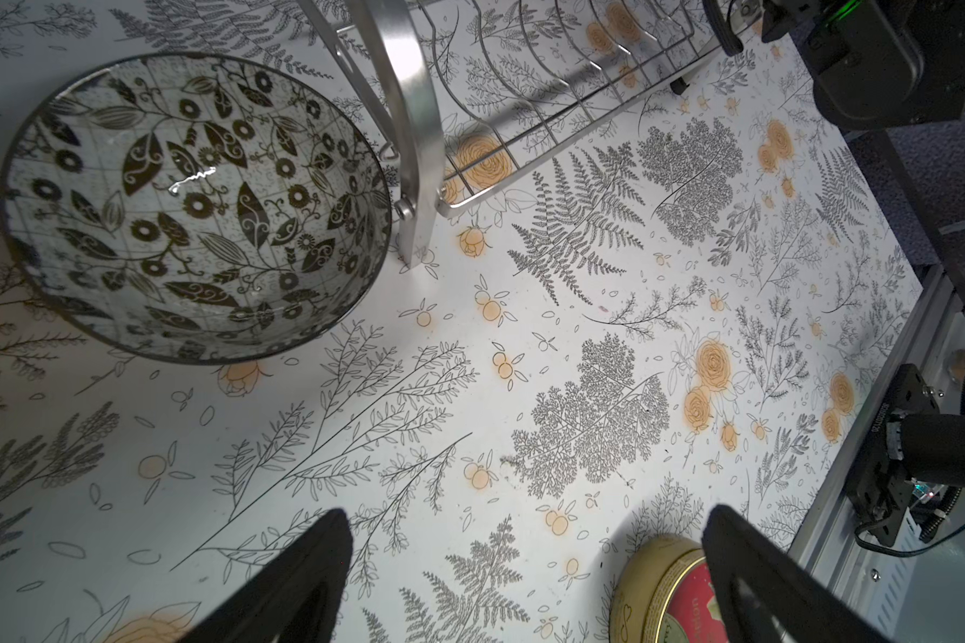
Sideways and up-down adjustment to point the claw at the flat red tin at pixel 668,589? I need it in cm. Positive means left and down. (-8.3, +13.8)
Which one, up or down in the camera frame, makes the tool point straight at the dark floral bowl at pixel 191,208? up
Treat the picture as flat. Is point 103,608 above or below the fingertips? below
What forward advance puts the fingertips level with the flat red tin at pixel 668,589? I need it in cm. 5.8
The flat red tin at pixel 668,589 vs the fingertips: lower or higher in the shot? lower
